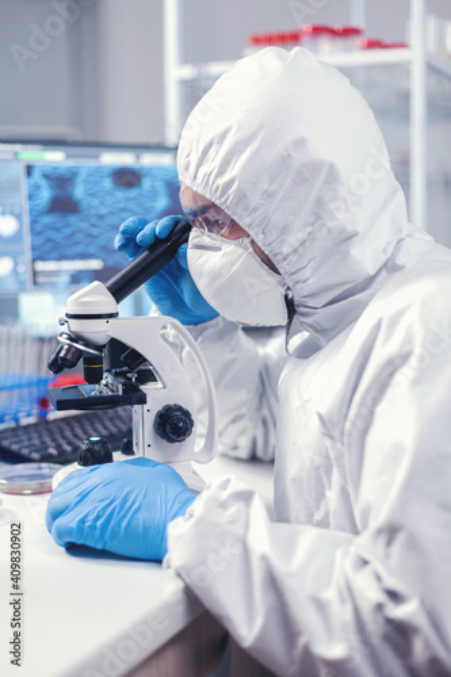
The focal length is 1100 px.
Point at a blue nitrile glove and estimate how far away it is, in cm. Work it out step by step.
Position in the image: (118, 507)
Endpoints: (46, 515), (194, 497)
Size in pixels = sqrt((194 - 46)**2 + (515 - 497)**2) = 149 px
True size ~ 14.6 cm
Depth = focal length * true size / size in pixels = 1100 * 14.6 / 149 = 107.8 cm
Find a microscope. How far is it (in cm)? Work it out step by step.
Position in the image: (137, 373)
Endpoints: (110, 280), (194, 489)
Size in pixels = sqrt((194 - 110)**2 + (489 - 280)**2) = 225 px
True size ~ 25.0 cm
Depth = focal length * true size / size in pixels = 1100 * 25.0 / 225 = 122.2 cm
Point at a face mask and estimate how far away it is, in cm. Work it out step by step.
Position in the image: (236, 280)
Endpoints: (190, 237), (285, 324)
Size in pixels = sqrt((285 - 190)**2 + (324 - 237)**2) = 129 px
True size ~ 14.2 cm
Depth = focal length * true size / size in pixels = 1100 * 14.2 / 129 = 121.1 cm
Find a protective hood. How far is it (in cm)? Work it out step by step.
Position in the image: (302, 183)
Endpoints: (237, 64), (370, 299)
Size in pixels = sqrt((370 - 237)**2 + (299 - 64)**2) = 270 px
True size ~ 28.2 cm
Depth = focal length * true size / size in pixels = 1100 * 28.2 / 270 = 114.9 cm
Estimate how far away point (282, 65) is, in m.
1.163
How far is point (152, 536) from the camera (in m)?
1.050
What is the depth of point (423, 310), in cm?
104.9
